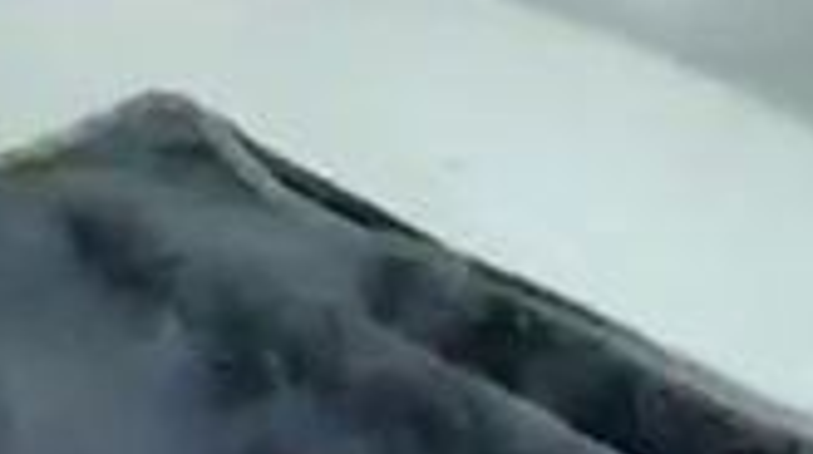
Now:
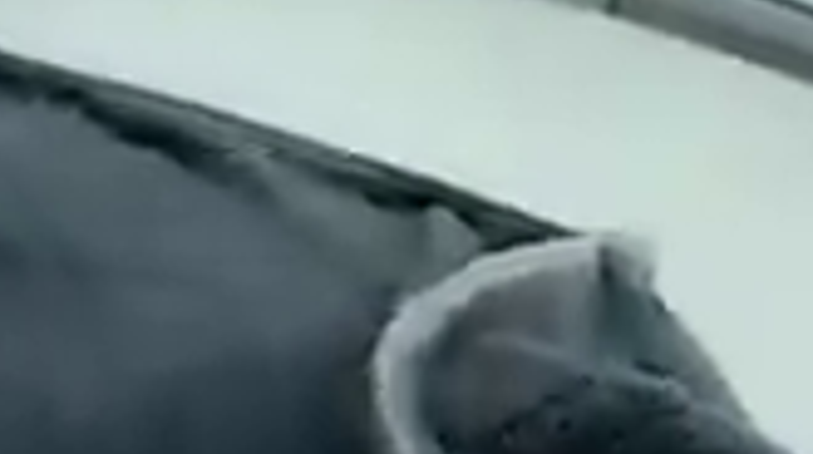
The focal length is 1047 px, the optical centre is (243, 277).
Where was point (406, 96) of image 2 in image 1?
out of view
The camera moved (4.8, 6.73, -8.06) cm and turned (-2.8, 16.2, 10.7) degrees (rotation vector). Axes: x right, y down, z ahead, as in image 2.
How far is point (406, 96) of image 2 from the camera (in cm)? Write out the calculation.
Match in image 1: out of view, so can't triangulate
Depth by eye ≈ 64.4 cm
